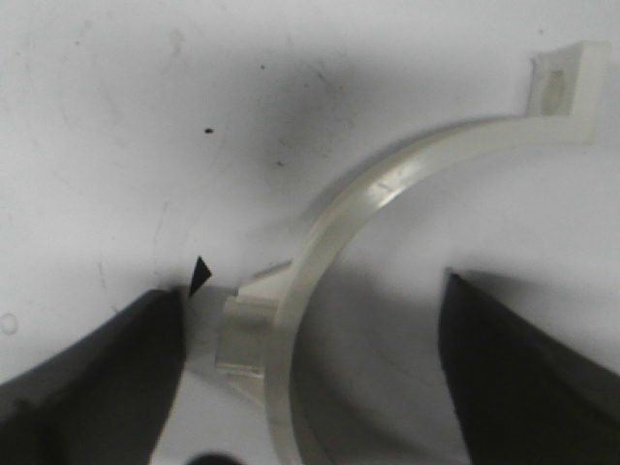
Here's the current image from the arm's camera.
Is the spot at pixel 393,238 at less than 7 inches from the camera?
yep

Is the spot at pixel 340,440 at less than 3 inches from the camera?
nope

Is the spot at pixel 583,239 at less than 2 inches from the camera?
nope

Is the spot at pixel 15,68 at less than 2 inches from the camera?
nope

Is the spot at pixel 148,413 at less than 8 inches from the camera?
yep

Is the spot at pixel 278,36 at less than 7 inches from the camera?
yep

